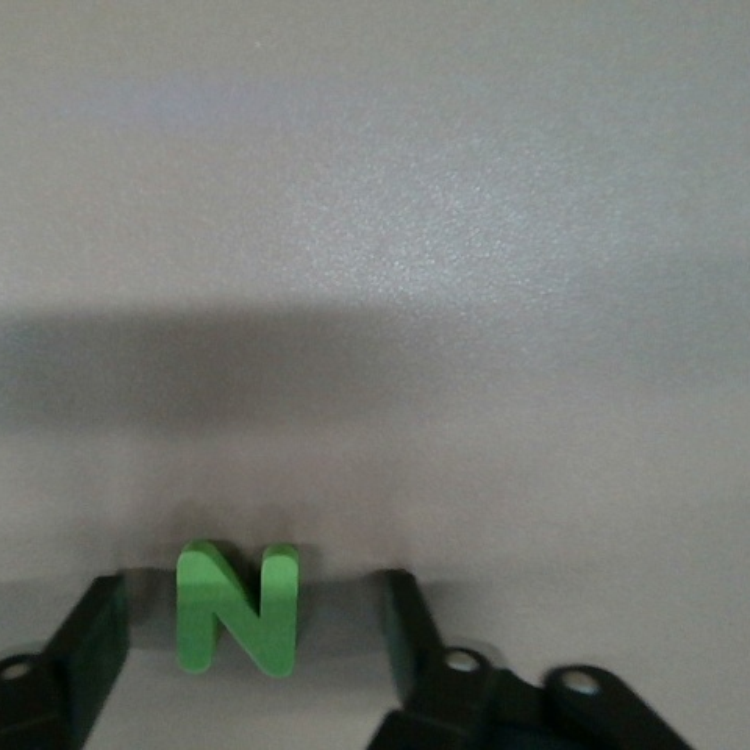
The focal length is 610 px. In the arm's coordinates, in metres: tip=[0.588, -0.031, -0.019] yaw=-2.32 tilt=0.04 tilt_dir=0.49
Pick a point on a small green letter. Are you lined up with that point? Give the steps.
Small green letter: at (214, 600)
Spot straight below the gripper: (255, 597)
Gap right in the picture ≈ -0.008 m
Gap up in the picture ≈ 0.009 m
Picture right, in the arm's axes = (cos(yaw), sin(yaw)) = (cos(-2.32), sin(-2.32)) = (-0.681, -0.732)
Picture up, in the arm's axes = (-sin(yaw), cos(yaw)) = (0.732, -0.681)
Move = gap right × picture right + gap up × picture up = -0.008 × (-0.681, -0.732) + 0.009 × (0.732, -0.681) = (0.012, 0.000) m
Target = tip + move = (0.588, -0.031) + (0.012, 0.000) = (0.600, -0.031) m
Length of the move = √(0.012² + 0.000²) = 0.012 m
Lined up (within 0.02 m)? 0.012 < 0.02, so yes
